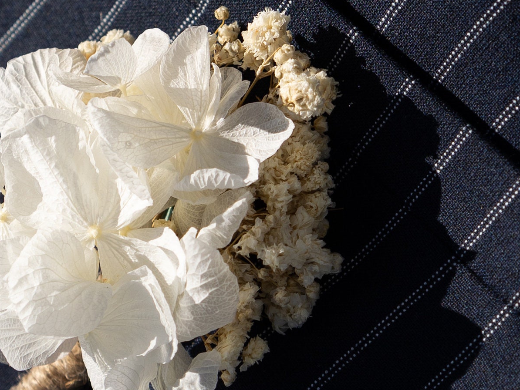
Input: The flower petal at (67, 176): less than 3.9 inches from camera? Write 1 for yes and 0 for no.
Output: 0
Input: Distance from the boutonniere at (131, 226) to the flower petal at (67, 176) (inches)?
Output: 0.5 inches
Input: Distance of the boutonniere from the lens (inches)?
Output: 8.3 inches
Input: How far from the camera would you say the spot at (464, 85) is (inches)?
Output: 9.3 inches
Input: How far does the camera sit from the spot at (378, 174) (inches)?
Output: 9.3 inches
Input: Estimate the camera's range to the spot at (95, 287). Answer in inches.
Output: 8.2 inches
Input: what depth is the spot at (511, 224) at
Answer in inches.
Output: 9.0 inches
